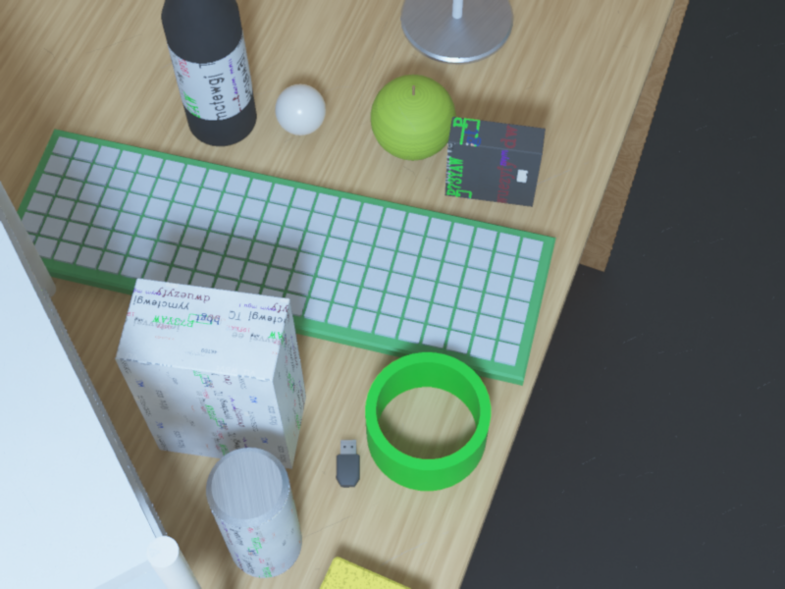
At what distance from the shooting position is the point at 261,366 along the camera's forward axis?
2.620ft

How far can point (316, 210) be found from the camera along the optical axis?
1029mm

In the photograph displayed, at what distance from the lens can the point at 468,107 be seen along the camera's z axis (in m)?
1.09

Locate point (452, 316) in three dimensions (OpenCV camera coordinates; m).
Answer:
(0.047, 0.017, 0.987)

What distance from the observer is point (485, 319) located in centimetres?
98.3

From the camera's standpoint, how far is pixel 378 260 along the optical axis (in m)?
1.01

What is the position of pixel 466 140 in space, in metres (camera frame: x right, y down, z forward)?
(0.058, -0.120, 0.982)

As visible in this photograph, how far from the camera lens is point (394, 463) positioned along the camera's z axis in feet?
2.96

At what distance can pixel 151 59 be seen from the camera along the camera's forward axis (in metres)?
1.12

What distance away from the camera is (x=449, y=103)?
1033 mm

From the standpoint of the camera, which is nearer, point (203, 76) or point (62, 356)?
point (62, 356)

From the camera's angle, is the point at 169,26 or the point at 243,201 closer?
the point at 169,26

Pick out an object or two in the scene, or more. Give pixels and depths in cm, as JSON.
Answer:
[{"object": "keyboard", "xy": [291, 251], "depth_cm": 101.1}, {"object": "ball", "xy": [300, 109], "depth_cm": 104.7}]

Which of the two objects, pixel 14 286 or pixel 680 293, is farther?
pixel 680 293

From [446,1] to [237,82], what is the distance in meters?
0.23

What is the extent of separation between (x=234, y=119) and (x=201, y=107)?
3.2 cm

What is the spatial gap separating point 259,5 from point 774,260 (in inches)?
36.01

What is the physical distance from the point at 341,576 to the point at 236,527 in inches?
4.38
